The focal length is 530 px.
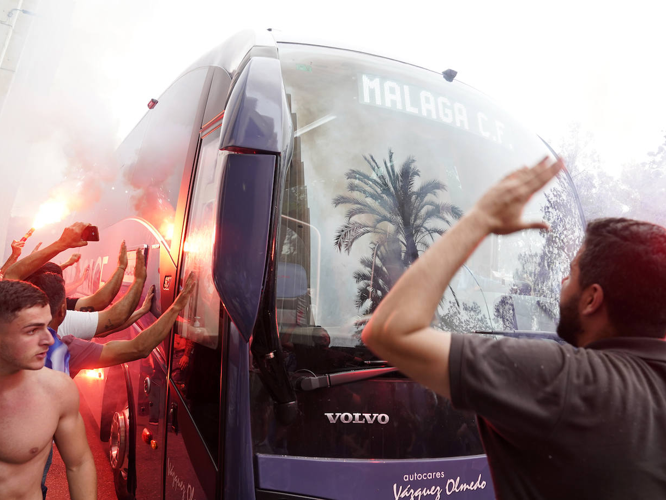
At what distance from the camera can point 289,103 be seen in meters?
2.78

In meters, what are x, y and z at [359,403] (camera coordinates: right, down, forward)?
(0.12, 0.68, 2.37)

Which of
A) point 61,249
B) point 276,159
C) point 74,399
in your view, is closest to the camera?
point 276,159

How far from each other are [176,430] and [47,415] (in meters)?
0.71

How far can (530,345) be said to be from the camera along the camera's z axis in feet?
3.88

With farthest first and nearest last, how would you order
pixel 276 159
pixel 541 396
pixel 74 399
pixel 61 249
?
1. pixel 61 249
2. pixel 74 399
3. pixel 276 159
4. pixel 541 396

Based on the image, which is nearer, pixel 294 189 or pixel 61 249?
pixel 294 189

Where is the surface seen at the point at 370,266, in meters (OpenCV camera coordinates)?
(0.18, 0.08, 2.54)

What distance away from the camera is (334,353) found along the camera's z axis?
95.4 inches

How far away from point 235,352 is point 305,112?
1.27 m

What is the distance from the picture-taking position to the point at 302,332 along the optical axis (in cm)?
242

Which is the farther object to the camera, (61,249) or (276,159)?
(61,249)

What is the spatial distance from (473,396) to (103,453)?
5.69 metres

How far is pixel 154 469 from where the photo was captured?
10.4 feet

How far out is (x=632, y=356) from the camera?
122 cm

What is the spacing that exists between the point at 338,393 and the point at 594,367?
1372mm

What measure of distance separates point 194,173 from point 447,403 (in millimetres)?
1888

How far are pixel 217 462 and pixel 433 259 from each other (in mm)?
1622

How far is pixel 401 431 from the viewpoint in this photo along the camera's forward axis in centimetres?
237

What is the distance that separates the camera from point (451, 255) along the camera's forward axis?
118cm

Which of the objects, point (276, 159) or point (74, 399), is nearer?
point (276, 159)

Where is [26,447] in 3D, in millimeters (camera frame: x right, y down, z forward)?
(-1277, 824, 2249)

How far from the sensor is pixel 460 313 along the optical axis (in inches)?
101
